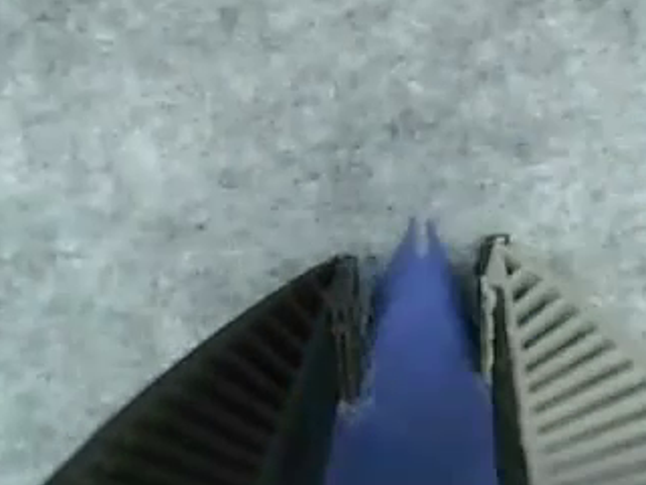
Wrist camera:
Q: Can you tell me whether pixel (200, 195) or pixel (580, 445) is closer to the camera?
A: pixel (580, 445)
Q: Guess how far pixel (71, 245) is from the lens.
A: 11.9 centimetres
Q: What depth does the camera see pixel (95, 469) at?
A: 9.3 centimetres
Q: From this vantage point, how far off is pixel (202, 382)?
A: 10.5 centimetres
Q: I want to know how far pixel (465, 98) is from the camera.
A: 10.4 centimetres
